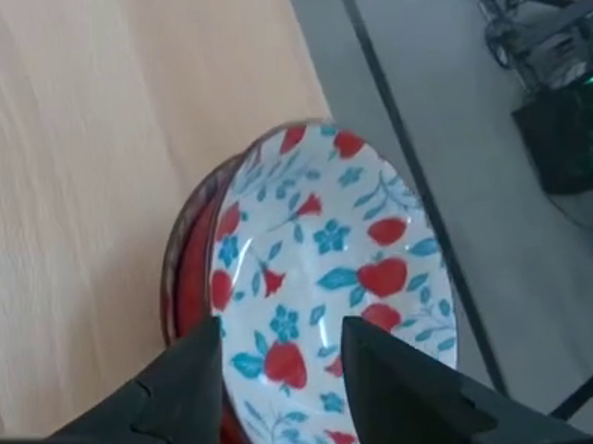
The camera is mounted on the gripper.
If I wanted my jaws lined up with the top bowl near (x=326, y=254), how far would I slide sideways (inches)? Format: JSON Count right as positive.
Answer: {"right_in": 1.1}
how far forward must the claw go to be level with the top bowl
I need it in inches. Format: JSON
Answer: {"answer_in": 3.6}
